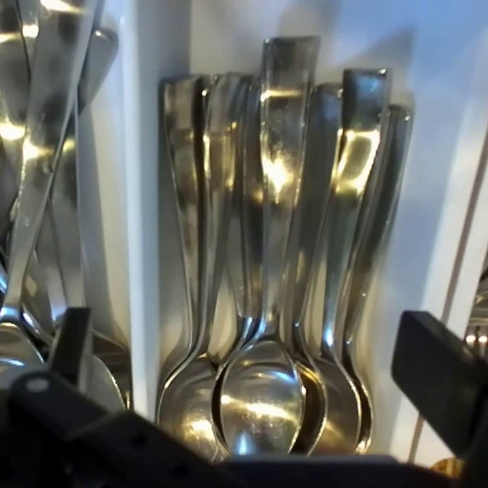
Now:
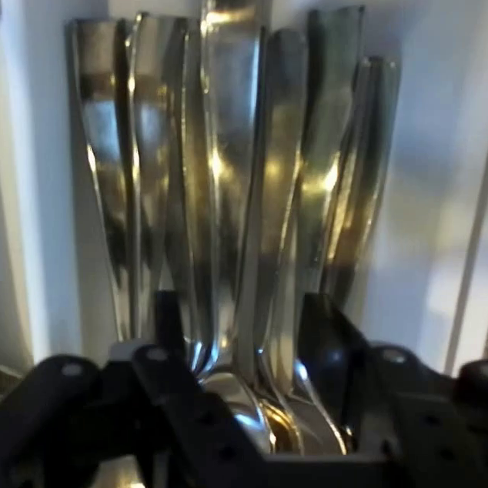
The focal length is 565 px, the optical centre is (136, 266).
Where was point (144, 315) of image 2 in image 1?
[209, 296]
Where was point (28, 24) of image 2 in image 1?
[140, 94]
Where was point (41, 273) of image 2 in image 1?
[139, 269]
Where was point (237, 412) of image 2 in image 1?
[275, 370]
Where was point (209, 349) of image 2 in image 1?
[258, 323]
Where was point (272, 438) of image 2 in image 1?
[303, 390]
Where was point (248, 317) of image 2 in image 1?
[289, 299]
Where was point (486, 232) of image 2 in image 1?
[470, 245]
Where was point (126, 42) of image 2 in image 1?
[203, 93]
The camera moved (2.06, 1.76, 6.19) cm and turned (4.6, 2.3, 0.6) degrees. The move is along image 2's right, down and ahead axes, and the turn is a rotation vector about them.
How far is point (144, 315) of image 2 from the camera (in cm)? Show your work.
In image 1: (209, 296)
Lens distortion: small
Corrected for the turn = (209, 296) rotated by (-4.6, -2.3, -0.6) degrees = (187, 341)
Parallax in x = 187 - 144 = 43 px
Pixels from centre = 187 - 136 = 51 px
Depth = (focal length * move right - pixels from centre * move ahead) / parallax = (565 * 2.06 - 51 * 6.19) / 43 = (1163.9 - 315.69) / 43 = 848.21 / 43 = 19.7 cm
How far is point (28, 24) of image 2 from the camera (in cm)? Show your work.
In image 1: (140, 94)
Lens distortion: small
Corrected for the turn = (140, 94) rotated by (-4.6, -2.3, -0.6) degrees = (116, 142)
Parallax in y = 142 - 24 = 118 px
Pixels from centre = 142 - 266 = -124 px
Depth = (focal length * move down - pixels from centre * move ahead) / parallax = (565 * 1.76 - (-124) * 6.19) / 118 = (994.4 - (-767.56)) / 118 = 1761.96 / 118 = 14.9 cm
